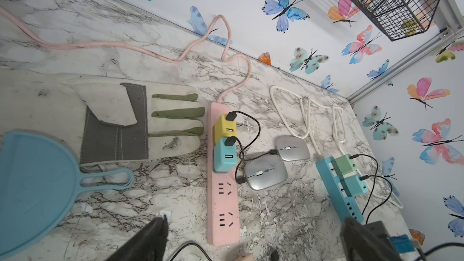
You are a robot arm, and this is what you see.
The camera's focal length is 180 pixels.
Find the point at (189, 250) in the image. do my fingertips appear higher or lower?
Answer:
The fingertips are higher in the image.
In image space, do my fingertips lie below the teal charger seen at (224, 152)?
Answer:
Yes.
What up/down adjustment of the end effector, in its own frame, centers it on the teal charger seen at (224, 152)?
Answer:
Move 68 mm down.
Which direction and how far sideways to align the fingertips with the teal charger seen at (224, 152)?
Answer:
38 mm left or so.
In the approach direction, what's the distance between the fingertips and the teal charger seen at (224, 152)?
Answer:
Around 155 mm forward.
